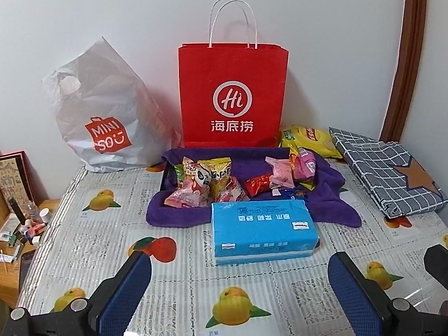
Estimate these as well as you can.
Planning a pinch grasp: is the blue tissue pack seen at (x=264, y=232) narrower than the 5 centimetres finger gap?
1. No 2. Yes
=> 1
Tell me the actual length of the blue tissue pack seen at (x=264, y=232).
1. 22.7 centimetres 2. 15.4 centimetres
=> 2
Please identify which of the blue tissue pack seen at (x=264, y=232) and the folded checked cloth seen at (x=390, y=170) is nearest the camera.
1. the blue tissue pack 2. the folded checked cloth
=> 1
